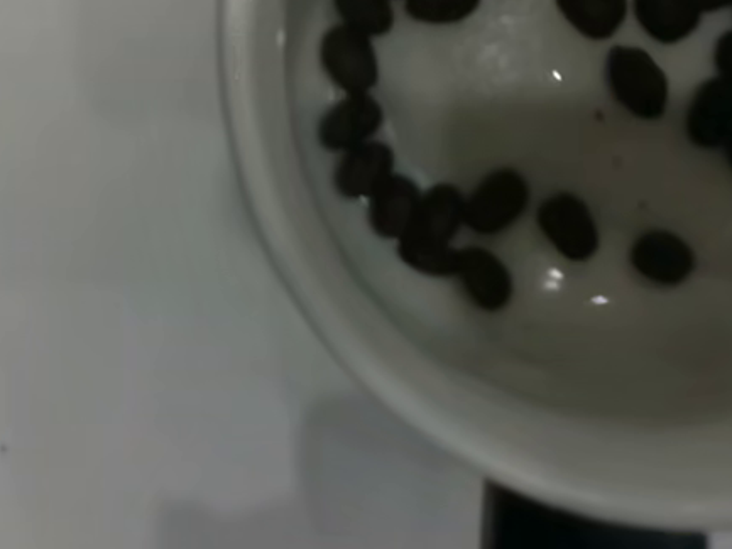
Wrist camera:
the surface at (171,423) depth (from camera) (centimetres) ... 19.5
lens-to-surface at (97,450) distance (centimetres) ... 19.7
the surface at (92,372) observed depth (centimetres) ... 20.0
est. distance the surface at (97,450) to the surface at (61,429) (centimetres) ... 1.0
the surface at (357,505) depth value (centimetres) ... 19.5
